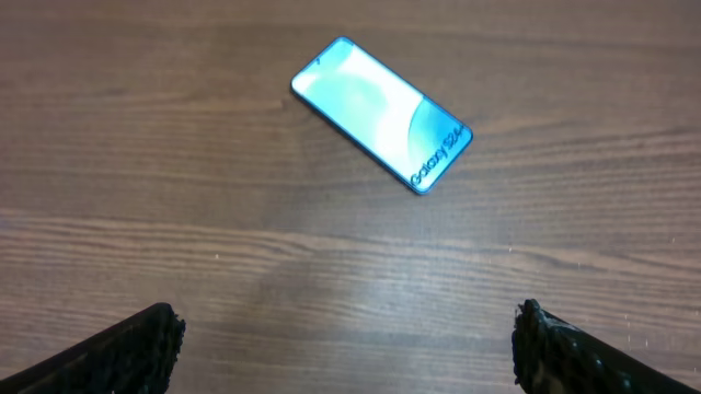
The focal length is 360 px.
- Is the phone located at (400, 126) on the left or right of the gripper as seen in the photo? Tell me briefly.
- The phone located at (400, 126) lies to the gripper's right.
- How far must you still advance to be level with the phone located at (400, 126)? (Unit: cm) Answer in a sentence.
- Along the gripper's pointing direction, the phone located at (400, 126) lies ahead of the fingertips by 24 cm.
